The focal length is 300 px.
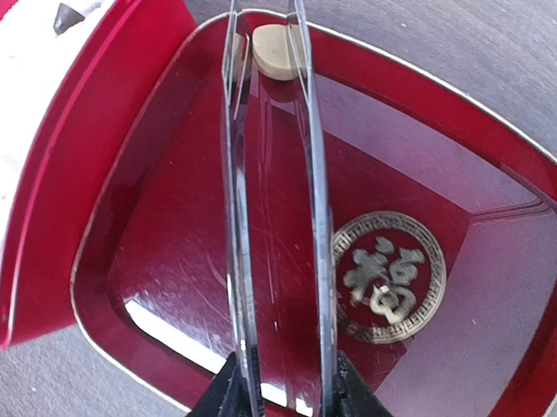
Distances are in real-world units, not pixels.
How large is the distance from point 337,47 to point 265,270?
0.319 feet

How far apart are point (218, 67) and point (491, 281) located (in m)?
0.163

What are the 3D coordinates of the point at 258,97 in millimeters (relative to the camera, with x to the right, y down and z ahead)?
(-10, -48, 124)

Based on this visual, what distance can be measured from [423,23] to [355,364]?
0.566 ft

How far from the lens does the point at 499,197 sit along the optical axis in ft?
0.371

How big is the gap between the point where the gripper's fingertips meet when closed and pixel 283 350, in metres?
0.023

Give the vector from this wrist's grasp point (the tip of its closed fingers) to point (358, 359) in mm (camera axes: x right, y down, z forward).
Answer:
(31, 11, 20)

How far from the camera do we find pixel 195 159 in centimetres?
12.5

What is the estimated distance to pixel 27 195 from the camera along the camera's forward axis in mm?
73

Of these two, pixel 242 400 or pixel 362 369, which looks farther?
pixel 362 369

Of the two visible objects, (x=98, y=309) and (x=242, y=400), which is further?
(x=98, y=309)

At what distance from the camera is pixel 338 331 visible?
11.3 centimetres

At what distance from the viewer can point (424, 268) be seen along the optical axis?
0.113 meters

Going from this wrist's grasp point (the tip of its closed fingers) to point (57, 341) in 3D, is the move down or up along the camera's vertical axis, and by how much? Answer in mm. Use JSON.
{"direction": "down", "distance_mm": 25}

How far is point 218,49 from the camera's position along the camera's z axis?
124 millimetres

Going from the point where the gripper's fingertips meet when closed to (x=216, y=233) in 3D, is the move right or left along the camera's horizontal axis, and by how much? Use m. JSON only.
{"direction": "left", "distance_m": 0.029}

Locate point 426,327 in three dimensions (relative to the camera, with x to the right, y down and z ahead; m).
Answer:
(0.062, 0.053, 0.110)

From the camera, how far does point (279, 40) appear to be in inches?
4.31

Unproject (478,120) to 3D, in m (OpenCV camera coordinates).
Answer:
(0.087, -0.038, 0.108)

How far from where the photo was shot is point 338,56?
11.3 centimetres

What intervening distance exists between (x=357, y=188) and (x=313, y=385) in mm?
88

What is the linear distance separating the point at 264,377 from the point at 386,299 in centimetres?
6.3

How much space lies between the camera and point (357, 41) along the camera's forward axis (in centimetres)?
10.4

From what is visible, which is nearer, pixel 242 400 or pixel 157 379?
pixel 242 400

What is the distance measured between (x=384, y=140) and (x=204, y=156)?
0.078 metres
